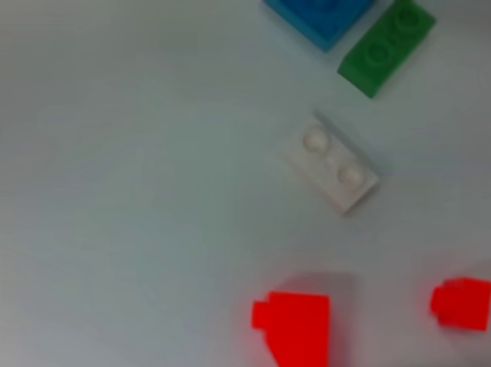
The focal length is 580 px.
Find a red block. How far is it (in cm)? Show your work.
Position in the image: (460, 300)
Edge pixels: (457, 327), (463, 279)
Span in pixels = √((463 - 457)² + (327 - 279)²) = 48 px
True span ≈ 1.5 cm
Depth = focal length · true span / span in pixels = 580 · 1.5 / 48 = 18.1 cm
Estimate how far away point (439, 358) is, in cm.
18.9
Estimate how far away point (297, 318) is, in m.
0.179
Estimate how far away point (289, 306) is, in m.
0.180
